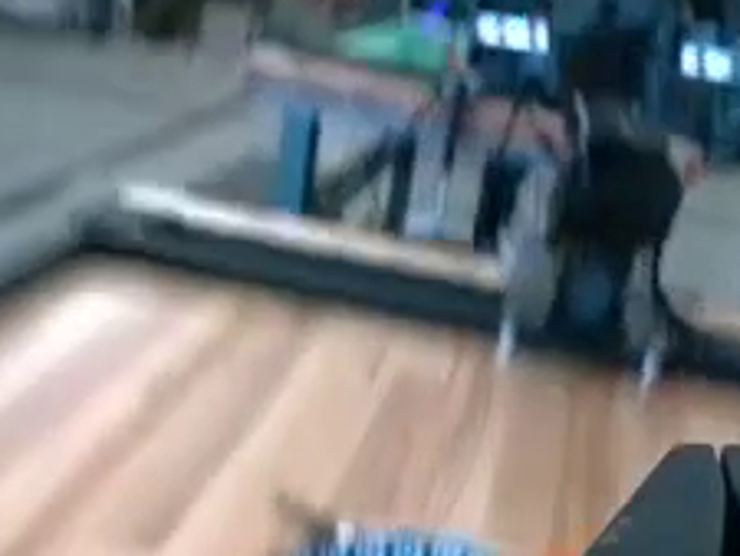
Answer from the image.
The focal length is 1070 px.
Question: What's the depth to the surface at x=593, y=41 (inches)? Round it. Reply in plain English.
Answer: Measured from the camera, the surface at x=593, y=41 is 24 in away.

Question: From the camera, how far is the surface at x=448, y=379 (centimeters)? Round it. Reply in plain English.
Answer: The distance between the lens and the surface at x=448, y=379 is 71 cm.

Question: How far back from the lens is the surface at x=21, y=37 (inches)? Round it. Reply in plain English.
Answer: From where the picture was taken, the surface at x=21, y=37 is about 210 in away.

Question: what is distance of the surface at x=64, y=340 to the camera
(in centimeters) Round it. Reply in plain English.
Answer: The depth of the surface at x=64, y=340 is 69 cm.

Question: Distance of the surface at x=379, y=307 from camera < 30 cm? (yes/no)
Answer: No.

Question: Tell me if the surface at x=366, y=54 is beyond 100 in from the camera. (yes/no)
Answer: No.

